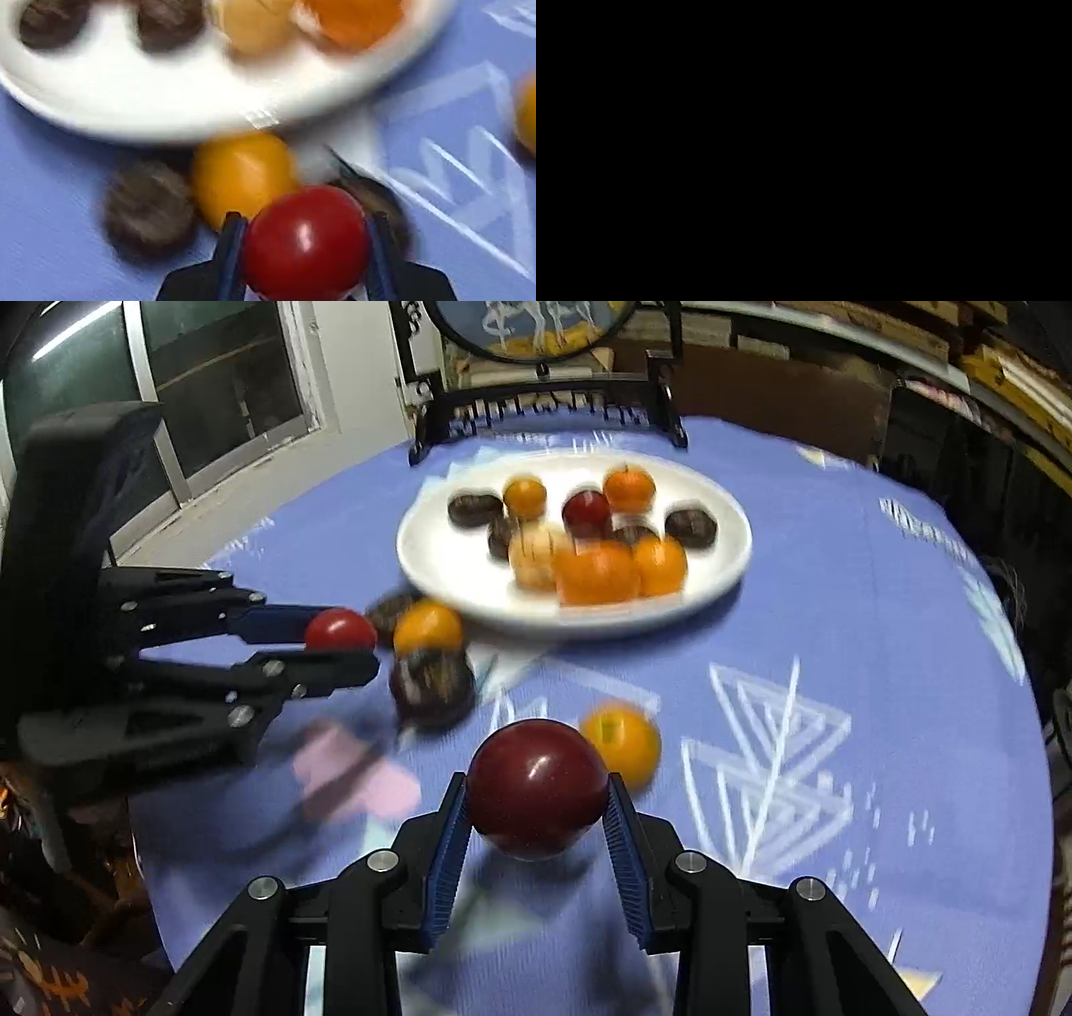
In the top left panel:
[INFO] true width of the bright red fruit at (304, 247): 31 mm
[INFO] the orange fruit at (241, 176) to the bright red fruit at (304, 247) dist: 65 mm
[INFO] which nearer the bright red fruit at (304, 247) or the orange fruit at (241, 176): The bright red fruit
